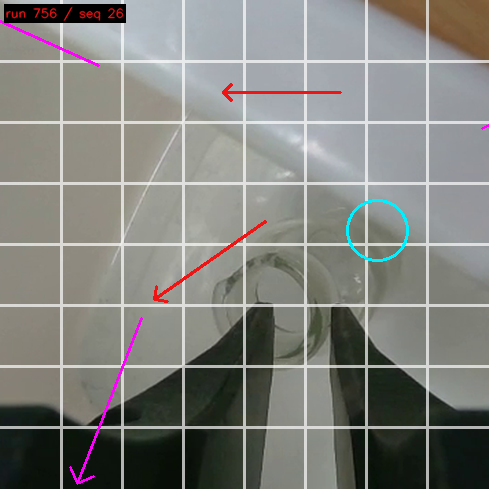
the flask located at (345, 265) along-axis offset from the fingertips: 2 in.
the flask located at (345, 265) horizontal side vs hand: Right.
